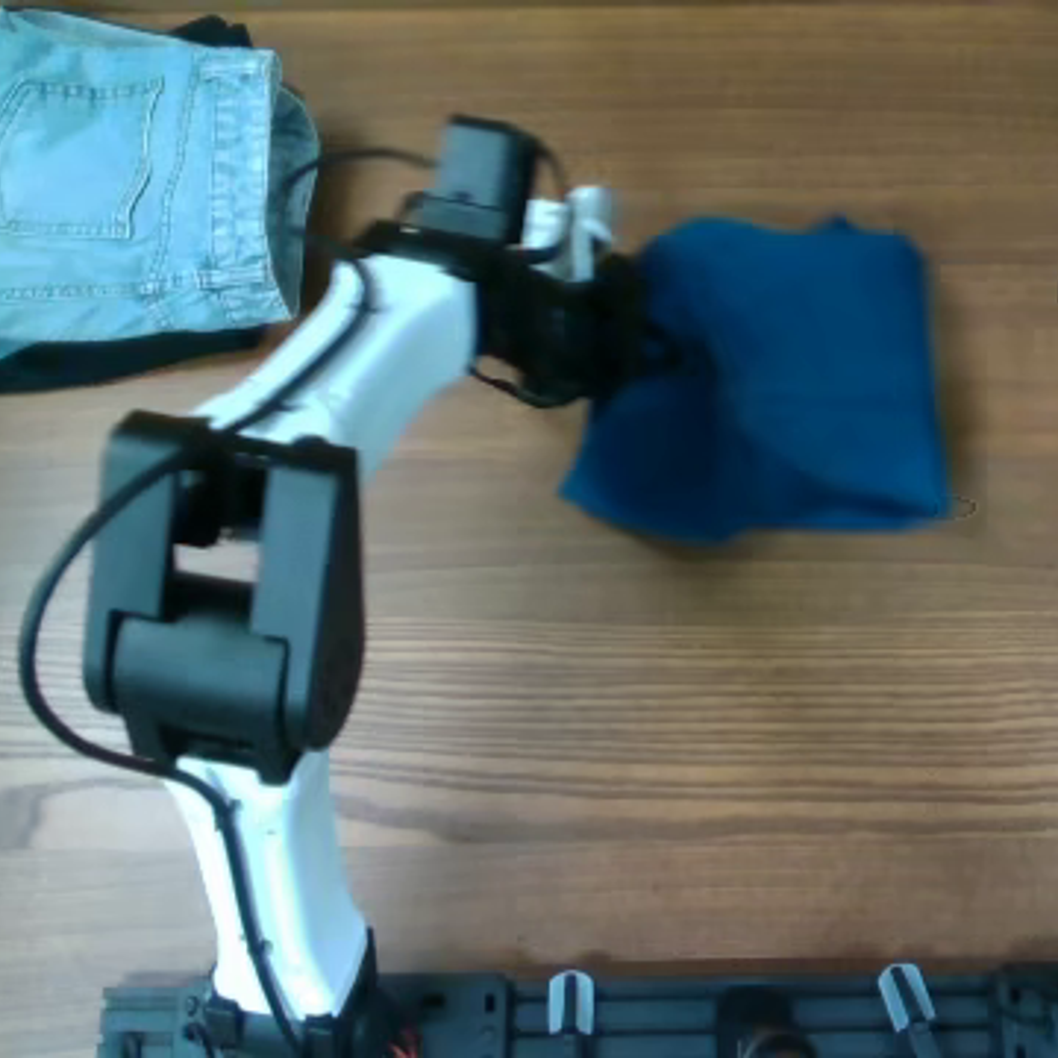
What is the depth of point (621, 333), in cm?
81.3
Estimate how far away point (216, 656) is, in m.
0.511
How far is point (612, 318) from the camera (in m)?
0.819
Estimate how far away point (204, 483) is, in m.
0.534
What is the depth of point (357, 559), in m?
0.530
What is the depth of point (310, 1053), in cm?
68.0
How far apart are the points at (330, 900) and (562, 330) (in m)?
0.349
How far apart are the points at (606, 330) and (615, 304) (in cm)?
1.7
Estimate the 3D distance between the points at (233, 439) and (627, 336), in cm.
33.0
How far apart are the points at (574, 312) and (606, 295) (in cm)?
2.7
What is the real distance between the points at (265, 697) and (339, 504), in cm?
8.1
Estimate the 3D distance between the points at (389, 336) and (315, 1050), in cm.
36.1
